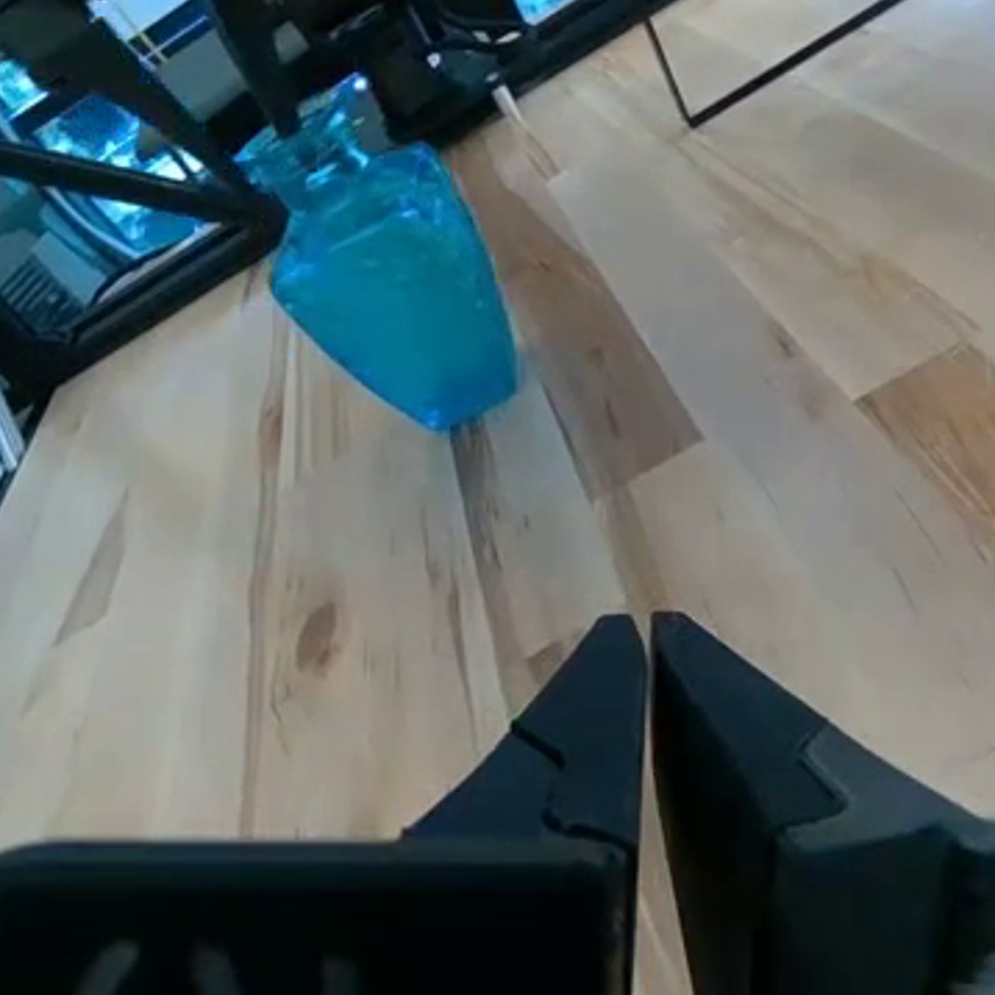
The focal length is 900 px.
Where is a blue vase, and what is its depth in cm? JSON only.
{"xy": [382, 284], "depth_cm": 32.3}
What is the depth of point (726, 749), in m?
0.071
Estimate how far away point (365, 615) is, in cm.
32.0
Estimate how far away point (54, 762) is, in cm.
34.8
